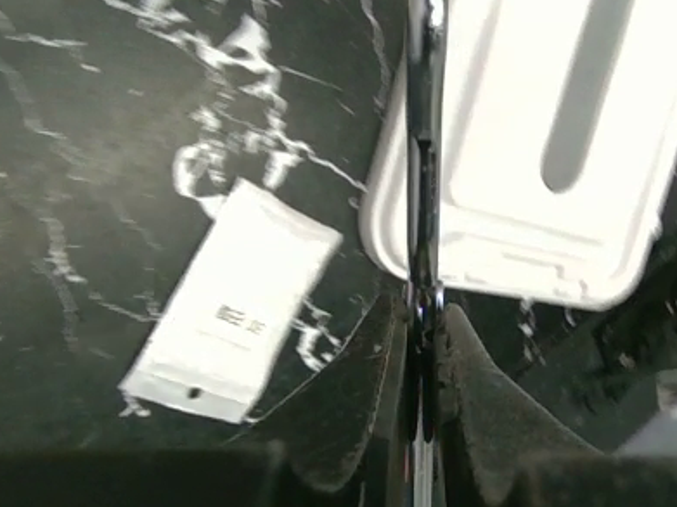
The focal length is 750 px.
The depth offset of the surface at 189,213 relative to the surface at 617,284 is -14.3cm.
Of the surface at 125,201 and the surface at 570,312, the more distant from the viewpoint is the surface at 570,312.
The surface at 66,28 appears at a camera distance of 26.4cm.
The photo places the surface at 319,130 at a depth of 32.6cm.
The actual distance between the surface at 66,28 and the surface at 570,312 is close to 32.7cm.
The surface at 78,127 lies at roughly 27.5cm from the camera.
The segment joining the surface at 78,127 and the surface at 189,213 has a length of 5.4cm.
